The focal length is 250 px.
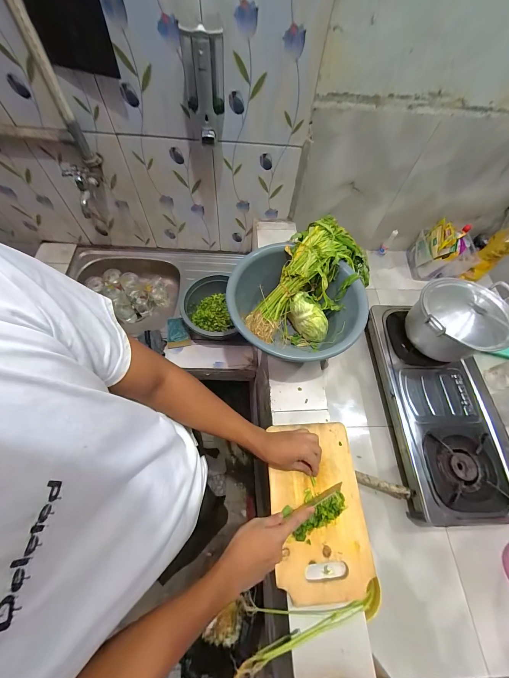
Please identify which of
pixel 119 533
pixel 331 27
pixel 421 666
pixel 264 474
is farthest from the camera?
pixel 264 474

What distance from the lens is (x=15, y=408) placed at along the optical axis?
17.5 cm

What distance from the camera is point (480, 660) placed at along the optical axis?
0.613 metres

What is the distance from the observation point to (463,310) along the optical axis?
756mm

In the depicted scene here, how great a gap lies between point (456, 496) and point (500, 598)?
34.2 cm

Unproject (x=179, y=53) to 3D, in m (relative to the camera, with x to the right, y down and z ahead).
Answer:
(-0.148, -0.561, 0.501)

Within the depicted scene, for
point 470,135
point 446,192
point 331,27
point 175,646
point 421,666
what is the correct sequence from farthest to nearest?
point 446,192 → point 470,135 → point 421,666 → point 331,27 → point 175,646

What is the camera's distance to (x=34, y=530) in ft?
0.583

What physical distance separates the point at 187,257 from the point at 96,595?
3.088 feet

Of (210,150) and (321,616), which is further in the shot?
(210,150)

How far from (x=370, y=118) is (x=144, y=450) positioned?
42.66 inches

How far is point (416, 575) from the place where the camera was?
713 millimetres

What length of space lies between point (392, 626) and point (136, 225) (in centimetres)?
142.1

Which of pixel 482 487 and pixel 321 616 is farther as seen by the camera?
pixel 482 487

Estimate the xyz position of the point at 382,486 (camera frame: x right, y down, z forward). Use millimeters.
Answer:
(381, 438, 756)

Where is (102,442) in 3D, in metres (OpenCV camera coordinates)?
(-0.142, 0.097, 0.239)

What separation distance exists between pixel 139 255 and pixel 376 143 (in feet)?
3.056

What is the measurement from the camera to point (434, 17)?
2.039 ft

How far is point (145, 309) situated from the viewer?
983 millimetres

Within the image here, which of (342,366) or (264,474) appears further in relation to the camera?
(264,474)

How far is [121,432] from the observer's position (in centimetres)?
26.7

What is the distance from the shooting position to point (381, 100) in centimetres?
76.2

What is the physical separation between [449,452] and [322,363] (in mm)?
480
